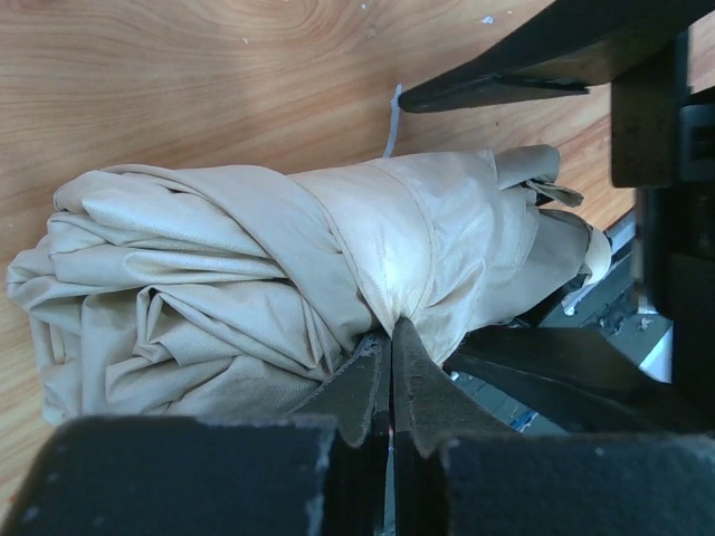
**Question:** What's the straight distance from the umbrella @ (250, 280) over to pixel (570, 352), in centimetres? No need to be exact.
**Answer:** 11 centimetres

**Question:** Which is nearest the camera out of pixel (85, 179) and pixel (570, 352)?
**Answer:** Pixel (85, 179)

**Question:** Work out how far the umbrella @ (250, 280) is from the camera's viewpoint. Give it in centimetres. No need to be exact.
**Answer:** 11 centimetres

